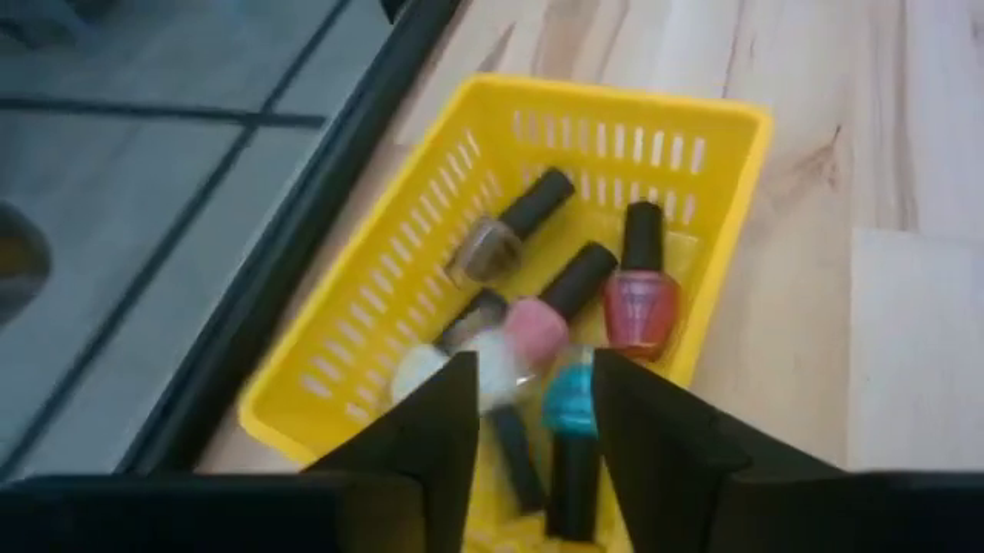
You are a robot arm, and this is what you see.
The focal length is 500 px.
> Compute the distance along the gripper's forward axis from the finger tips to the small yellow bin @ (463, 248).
About 9.5 centimeters
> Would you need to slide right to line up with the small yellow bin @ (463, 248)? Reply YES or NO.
NO
